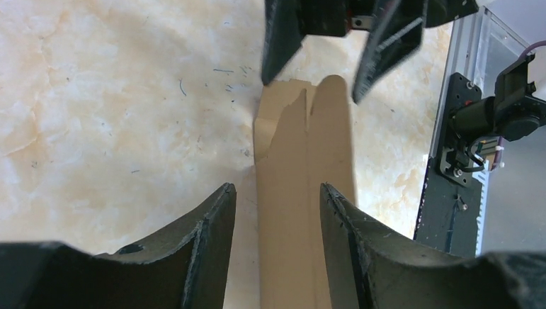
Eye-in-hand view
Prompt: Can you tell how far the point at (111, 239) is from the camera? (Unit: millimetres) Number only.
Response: 283

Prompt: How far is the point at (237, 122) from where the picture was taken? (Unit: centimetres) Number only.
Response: 35.7

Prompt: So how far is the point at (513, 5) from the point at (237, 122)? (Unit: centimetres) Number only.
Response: 63.9

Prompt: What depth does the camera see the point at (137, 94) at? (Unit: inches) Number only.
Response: 12.6

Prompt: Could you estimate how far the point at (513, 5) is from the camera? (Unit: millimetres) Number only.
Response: 603

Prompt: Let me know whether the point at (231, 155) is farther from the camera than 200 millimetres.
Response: yes

